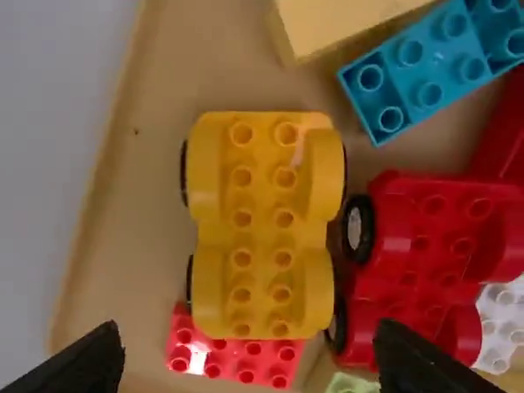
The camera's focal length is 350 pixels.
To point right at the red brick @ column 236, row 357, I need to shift 0.6 cm left and 6.4 cm down.
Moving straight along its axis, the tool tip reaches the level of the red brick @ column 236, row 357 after 5.0 cm.
